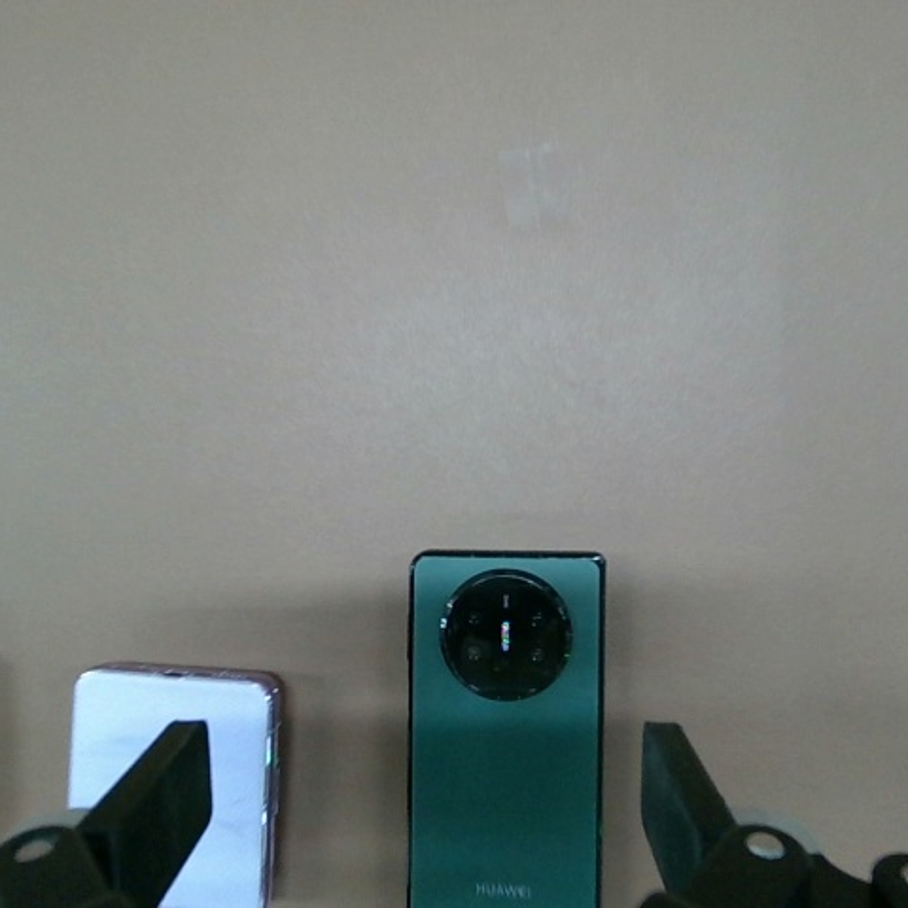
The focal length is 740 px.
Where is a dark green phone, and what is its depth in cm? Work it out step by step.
Pixel: (502, 623)
Opposite edges: (409, 728), (601, 731)
Size in pixels = sqrt((601 - 409)**2 + (731 - 728)**2) = 192 px
Physical size ~ 6.7 cm
Depth = focal length * physical size / size in pixels = 740 * 6.7 / 192 = 25.8 cm
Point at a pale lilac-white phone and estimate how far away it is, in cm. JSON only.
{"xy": [123, 700], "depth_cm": 26.5}
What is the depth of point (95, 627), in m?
0.280
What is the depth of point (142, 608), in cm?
27.9
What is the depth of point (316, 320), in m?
0.276
